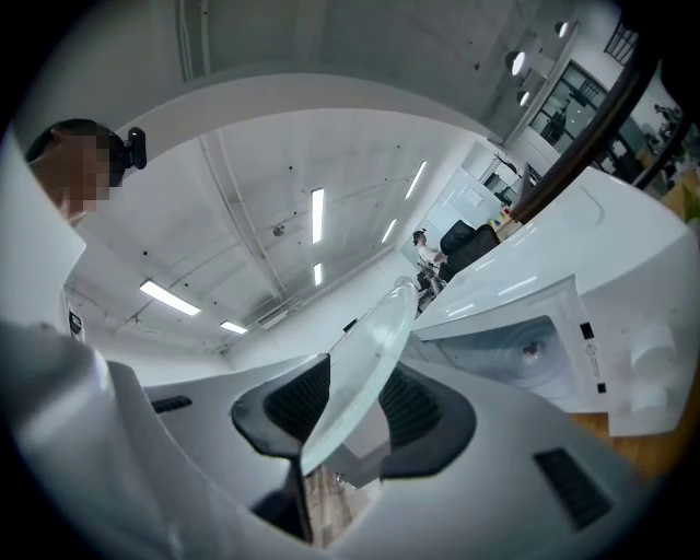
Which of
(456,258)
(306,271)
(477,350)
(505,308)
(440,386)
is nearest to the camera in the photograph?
(440,386)

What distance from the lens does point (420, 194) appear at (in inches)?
172.28

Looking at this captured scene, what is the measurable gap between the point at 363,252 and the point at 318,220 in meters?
2.939

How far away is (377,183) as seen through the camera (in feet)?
10.837

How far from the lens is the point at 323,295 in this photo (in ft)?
16.011

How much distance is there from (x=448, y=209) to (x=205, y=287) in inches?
229.16

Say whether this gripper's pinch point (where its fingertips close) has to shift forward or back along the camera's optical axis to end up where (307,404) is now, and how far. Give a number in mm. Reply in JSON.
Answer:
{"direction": "back", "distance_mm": 33}

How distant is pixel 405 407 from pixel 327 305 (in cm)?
481.7

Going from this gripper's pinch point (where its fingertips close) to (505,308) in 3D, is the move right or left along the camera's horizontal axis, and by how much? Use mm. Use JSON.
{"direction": "right", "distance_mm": 172}

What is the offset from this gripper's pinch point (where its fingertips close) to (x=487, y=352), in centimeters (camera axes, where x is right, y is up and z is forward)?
(36.5, -16.0, 24.9)

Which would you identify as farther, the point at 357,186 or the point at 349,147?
the point at 357,186

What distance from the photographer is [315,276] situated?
428.4 cm

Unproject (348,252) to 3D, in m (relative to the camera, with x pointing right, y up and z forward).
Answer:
(-0.214, 0.658, 4.753)

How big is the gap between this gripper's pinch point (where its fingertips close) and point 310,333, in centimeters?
460.7

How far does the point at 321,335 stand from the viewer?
14.006 ft

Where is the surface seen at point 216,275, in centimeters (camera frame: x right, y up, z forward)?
(-240.9, -0.7, 235.2)

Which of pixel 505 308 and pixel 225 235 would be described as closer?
pixel 505 308

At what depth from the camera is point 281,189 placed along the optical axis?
219.4 cm

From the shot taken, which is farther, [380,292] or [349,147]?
[380,292]

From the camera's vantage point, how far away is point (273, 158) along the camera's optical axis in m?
1.753

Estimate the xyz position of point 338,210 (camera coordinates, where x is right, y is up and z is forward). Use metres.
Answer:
(-0.351, 1.308, 3.225)

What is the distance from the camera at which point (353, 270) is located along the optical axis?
5.272m

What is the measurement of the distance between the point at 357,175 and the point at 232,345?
5277 mm

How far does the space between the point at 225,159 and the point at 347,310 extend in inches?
169.18

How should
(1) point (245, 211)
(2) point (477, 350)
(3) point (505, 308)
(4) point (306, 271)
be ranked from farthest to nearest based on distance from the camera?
(4) point (306, 271)
(1) point (245, 211)
(2) point (477, 350)
(3) point (505, 308)

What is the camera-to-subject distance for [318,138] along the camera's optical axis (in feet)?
6.170

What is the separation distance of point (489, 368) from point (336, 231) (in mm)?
3671
